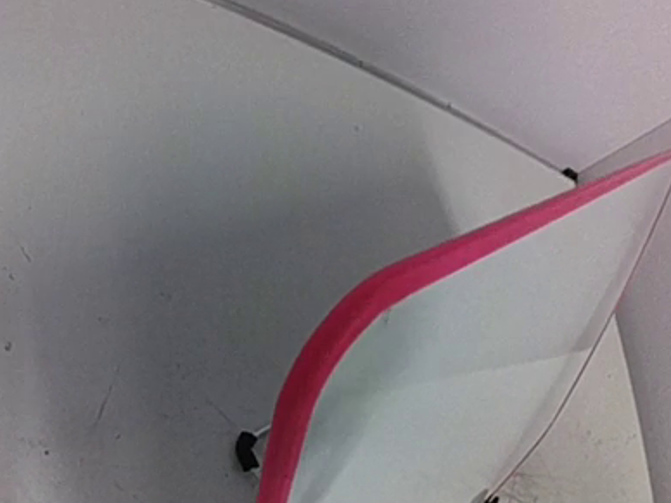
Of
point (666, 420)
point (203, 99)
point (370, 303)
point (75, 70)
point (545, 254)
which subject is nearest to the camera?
point (370, 303)

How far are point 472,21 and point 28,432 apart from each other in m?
0.61

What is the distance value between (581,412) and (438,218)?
0.28m

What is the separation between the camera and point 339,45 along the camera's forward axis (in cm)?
66.5

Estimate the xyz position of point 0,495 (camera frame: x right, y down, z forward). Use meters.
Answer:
(-0.179, 0.128, 0.260)

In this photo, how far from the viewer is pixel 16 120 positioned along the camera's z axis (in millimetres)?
363

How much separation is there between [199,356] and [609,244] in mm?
259

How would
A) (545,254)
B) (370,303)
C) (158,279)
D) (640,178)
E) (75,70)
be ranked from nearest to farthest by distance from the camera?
(370,303), (545,254), (640,178), (158,279), (75,70)

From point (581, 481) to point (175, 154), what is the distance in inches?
20.84

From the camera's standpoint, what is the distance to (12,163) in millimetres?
349

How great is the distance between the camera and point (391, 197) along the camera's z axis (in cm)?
57.6

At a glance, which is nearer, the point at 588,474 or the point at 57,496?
the point at 57,496

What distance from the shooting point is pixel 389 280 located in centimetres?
11.3

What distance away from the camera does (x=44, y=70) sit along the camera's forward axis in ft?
1.29

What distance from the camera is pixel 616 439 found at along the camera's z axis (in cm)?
65.6

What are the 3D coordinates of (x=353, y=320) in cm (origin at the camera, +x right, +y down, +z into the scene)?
(0.3, 1.3, 10.6)

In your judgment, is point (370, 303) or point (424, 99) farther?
point (424, 99)

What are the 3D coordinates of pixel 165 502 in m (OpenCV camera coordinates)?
(-0.100, 0.147, 0.316)

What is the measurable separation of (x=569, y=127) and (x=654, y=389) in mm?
403

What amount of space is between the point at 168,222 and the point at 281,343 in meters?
0.12

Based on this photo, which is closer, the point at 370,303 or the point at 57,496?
the point at 370,303

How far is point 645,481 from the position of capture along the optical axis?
666 millimetres

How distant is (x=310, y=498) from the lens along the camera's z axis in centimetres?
12.8
